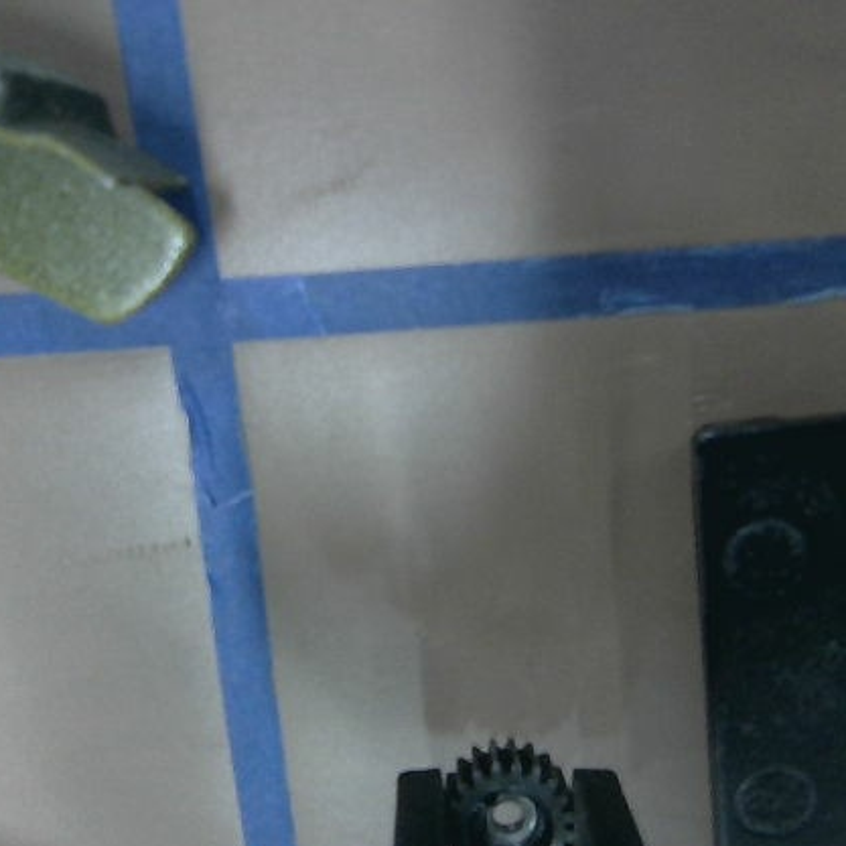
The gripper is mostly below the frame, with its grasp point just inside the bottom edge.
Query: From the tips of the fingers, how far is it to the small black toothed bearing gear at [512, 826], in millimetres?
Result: Approx. 9mm.
